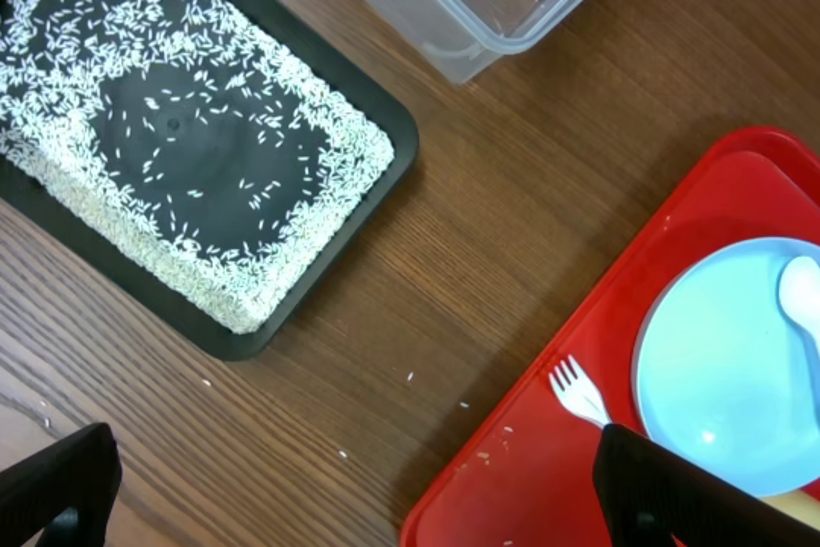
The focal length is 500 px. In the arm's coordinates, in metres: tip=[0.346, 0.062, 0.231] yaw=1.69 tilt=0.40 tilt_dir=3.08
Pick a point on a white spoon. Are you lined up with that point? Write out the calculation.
White spoon: pixel (804, 289)
Spot straight below the gripper: (332, 302)
Gap right in the image ≈ 0.331 m
Gap up in the image ≈ 0.010 m
Image right, in the arm's axes = (cos(yaw), sin(yaw)) = (cos(1.69), sin(1.69)) = (-0.119, 0.993)
Image up, in the arm's axes = (-sin(yaw), cos(yaw)) = (-0.993, -0.119)
Move = gap right × image right + gap up × image up = 0.331 × (-0.119, 0.993) + 0.010 × (-0.993, -0.119) = (-0.049, 0.327) m
New position = tip + move = (0.346, 0.062) + (-0.049, 0.327) = (0.297, 0.389) m
Length of the move = √((-0.049)² + 0.327²) = 0.331 m
Lined up (within 0.02 m)? 0.331 ≥ 0.02, so no
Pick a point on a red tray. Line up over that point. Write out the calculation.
Red tray: pixel (509, 496)
Spot straight below the gripper: (332, 302)
Gap right in the image ≈ 0.128 m
Gap up in the image ≈ -0.142 m
Image right, in the arm's axes = (cos(yaw), sin(yaw)) = (cos(1.69), sin(1.69)) = (-0.119, 0.993)
Image up, in the arm's axes = (-sin(yaw), cos(yaw)) = (-0.993, -0.119)
Move = gap right × image right + gap up × image up = 0.128 × (-0.119, 0.993) + (-0.142) × (-0.993, -0.119) = (0.126, 0.144) m
New position = tip + move = (0.346, 0.062) + (0.126, 0.144) = (0.472, 0.206) m
Length of the move = √(0.126² + 0.144²) = 0.191 m
Already lined up (within 0.02 m)? 0.191 ≥ 0.02, so no
